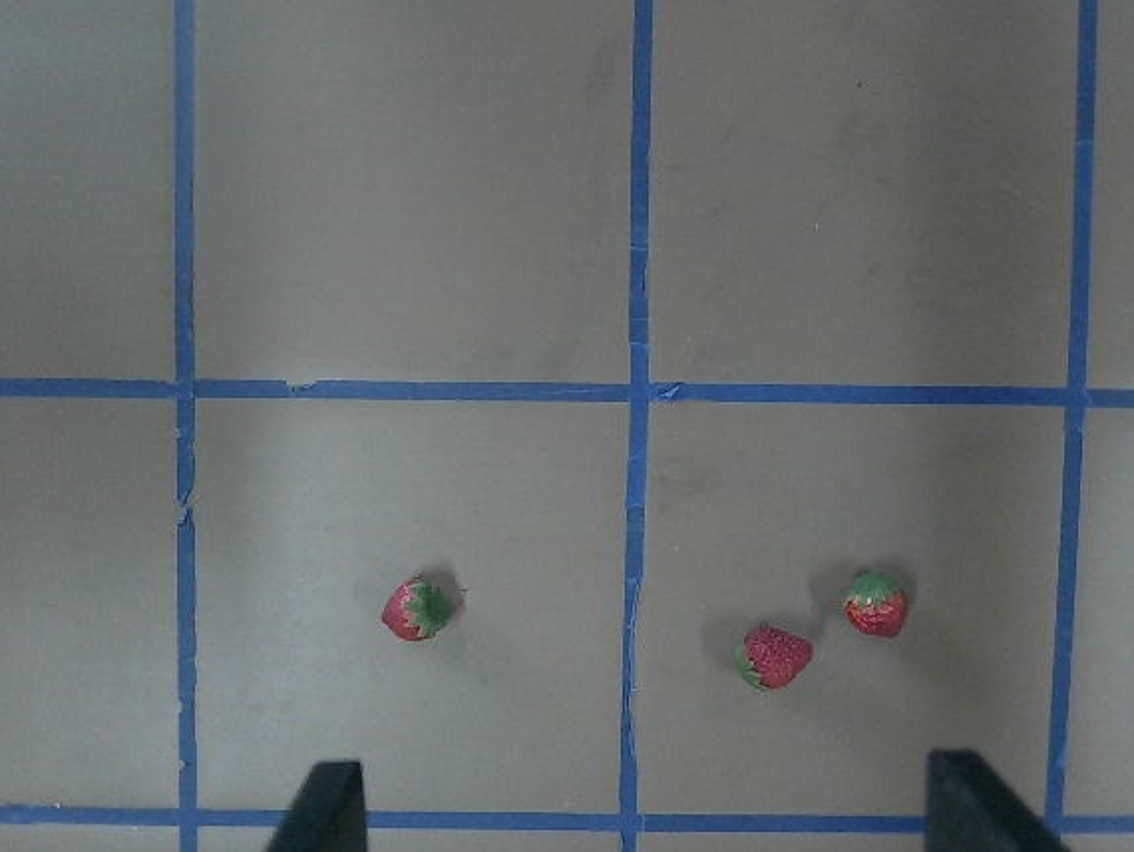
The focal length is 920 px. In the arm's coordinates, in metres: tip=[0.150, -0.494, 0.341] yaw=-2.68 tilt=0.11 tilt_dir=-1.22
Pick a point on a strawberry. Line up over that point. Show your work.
Strawberry: at (772, 655)
Spot straight below the gripper: (592, 553)
Gap right in the picture ≈ 0.092 m
Gap up in the picture ≈ -0.051 m
Picture right, in the arm's axes = (cos(yaw), sin(yaw)) = (cos(-2.68), sin(-2.68)) = (-0.895, -0.445)
Picture up, in the arm's axes = (-sin(yaw), cos(yaw)) = (0.445, -0.895)
Move = gap right × picture right + gap up × picture up = 0.092 × (-0.895, -0.445) + (-0.051) × (0.445, -0.895) = (-0.105, 0.005) m
Target = tip + move = (0.150, -0.494) + (-0.105, 0.005) = (0.045, -0.489) m
Length of the move = √((-0.105)² + 0.005²) = 0.105 m
Lined up to begin with (within 0.02 m)? 0.105 ≥ 0.02, so no
